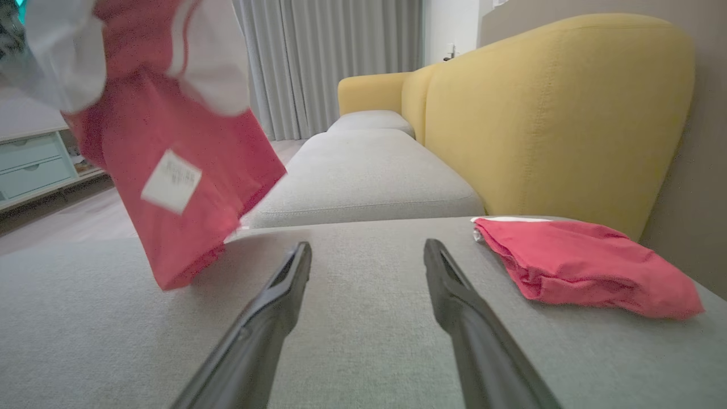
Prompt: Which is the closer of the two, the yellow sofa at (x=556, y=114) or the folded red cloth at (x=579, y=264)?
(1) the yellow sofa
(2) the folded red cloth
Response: 2

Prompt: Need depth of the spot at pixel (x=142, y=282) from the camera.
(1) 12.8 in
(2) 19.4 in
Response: 1

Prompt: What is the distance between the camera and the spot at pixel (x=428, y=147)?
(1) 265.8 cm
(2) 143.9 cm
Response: 2

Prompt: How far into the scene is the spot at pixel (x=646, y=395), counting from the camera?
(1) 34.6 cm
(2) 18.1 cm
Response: 2

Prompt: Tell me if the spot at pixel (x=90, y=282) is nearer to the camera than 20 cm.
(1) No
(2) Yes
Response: 1

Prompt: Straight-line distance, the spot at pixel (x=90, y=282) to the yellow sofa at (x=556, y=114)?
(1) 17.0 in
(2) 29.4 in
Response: 2

